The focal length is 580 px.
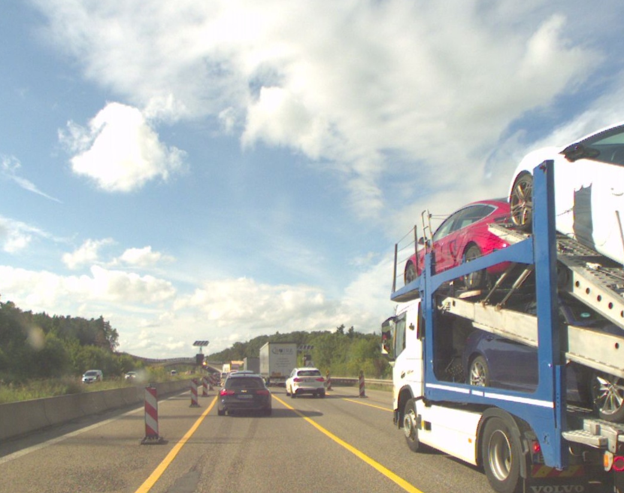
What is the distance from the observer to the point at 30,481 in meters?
7.33

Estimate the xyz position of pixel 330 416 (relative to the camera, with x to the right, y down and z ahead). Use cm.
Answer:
(54, 550, 1861)

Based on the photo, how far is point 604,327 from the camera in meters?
6.05

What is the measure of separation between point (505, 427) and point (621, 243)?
94.6 inches

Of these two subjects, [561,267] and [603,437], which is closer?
[603,437]

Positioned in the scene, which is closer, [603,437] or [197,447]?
[603,437]

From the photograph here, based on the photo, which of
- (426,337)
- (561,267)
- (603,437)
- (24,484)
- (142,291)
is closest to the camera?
(603,437)

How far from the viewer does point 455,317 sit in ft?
31.8

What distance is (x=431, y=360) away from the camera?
9400mm

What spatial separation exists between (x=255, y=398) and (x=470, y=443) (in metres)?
11.5

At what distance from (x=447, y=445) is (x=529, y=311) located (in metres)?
2.89

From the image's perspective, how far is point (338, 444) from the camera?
1138cm

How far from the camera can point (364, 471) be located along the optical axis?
8.30 m

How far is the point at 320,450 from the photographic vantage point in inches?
418

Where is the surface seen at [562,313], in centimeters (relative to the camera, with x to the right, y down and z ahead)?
(230, 66, 579)

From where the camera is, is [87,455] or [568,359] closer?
[568,359]

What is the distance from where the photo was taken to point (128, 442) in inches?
455

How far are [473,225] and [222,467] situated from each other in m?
5.20

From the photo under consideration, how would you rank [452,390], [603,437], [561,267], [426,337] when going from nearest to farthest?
[603,437]
[561,267]
[452,390]
[426,337]

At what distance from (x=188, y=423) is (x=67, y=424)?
3.79m

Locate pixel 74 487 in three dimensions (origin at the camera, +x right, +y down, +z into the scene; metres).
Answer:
(-3.15, 3.11, 6.93)

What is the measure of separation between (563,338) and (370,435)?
830 cm

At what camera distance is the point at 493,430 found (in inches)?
283
